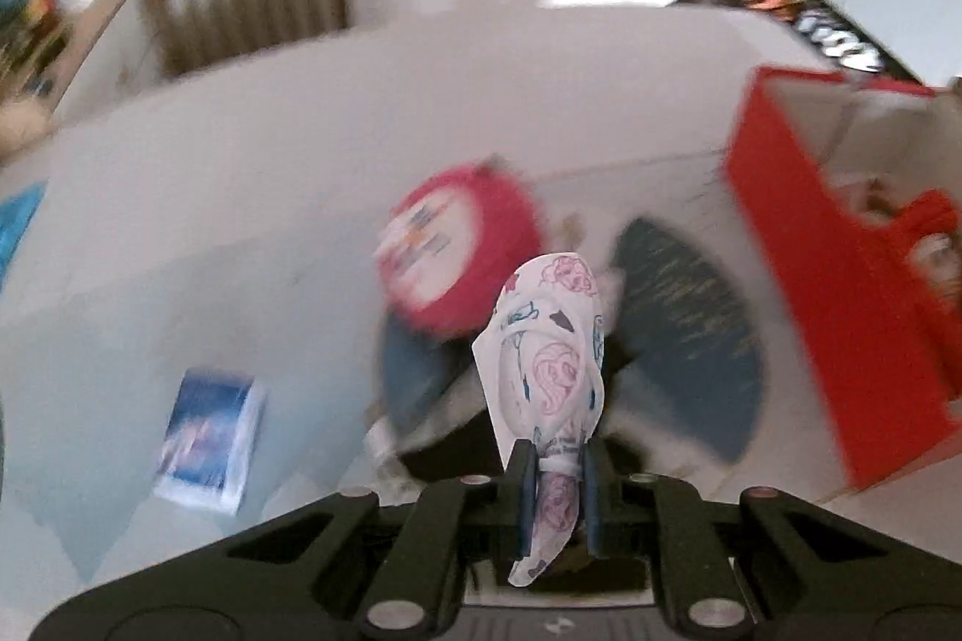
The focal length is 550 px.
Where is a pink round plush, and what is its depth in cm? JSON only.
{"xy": [461, 253], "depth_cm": 29.0}
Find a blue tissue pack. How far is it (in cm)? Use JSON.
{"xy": [209, 428], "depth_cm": 26.5}
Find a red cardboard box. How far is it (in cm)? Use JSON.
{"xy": [805, 304], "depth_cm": 34.8}
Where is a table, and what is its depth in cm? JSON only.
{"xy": [198, 187], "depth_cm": 40.1}
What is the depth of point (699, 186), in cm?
43.0
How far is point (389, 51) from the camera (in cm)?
51.4
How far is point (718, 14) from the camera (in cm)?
61.2
